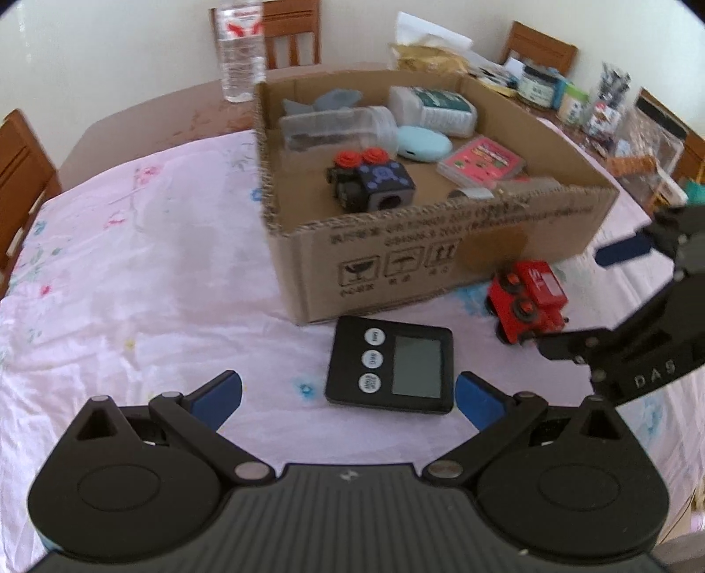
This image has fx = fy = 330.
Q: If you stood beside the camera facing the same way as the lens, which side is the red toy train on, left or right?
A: Right
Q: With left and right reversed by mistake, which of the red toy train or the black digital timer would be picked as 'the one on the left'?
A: The red toy train
